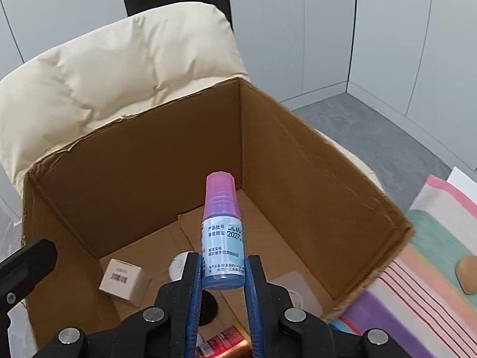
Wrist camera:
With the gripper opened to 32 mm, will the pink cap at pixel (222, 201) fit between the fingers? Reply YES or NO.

YES

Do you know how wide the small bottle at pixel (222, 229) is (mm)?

18 mm

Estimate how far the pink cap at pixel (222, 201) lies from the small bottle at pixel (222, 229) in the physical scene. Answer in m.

0.016 m

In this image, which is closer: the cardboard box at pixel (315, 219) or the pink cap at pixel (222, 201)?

the pink cap

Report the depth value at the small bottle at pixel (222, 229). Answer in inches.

4.7 in

